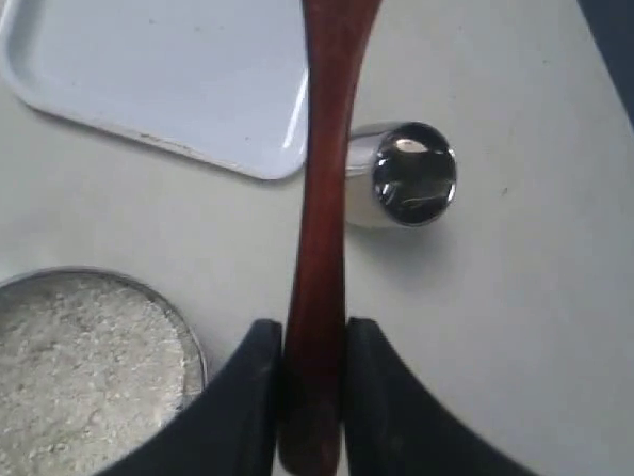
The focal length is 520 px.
Determine whether the point at x=205, y=213 is positioned farther from the camera than the point at x=403, y=392. Answer: Yes.
Depth-wise, the point at x=227, y=310 or the point at x=60, y=73: which comes first? Answer: The point at x=60, y=73.
Please estimate how far the point at x=227, y=310 lies from the point at x=205, y=213. No need to be exact. Answer: Approx. 67 millimetres.
Kindly provide the distance between the point at x=618, y=438 and the point at x=132, y=421. No need to be exact. Answer: Approx. 503 millimetres.
